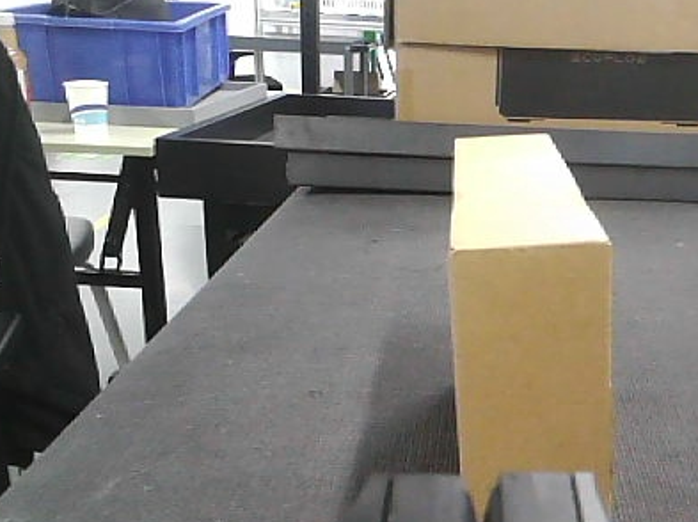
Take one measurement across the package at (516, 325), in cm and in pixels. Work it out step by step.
Actual size ~ 5.5 cm
Opposite edges: (452, 325), (611, 325)
Size in the image = 611 - 452 = 159 px
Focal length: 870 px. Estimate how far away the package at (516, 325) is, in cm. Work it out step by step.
Distance = focal length * actual size / size in the image = 870 * 5.5 / 159 = 30.1 cm
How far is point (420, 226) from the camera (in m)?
0.868
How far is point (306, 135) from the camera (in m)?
0.968
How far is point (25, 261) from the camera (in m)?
1.022
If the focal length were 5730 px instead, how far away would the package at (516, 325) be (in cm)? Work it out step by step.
Distance = focal length * actual size / size in the image = 5730 * 5.5 / 159 = 198.2 cm
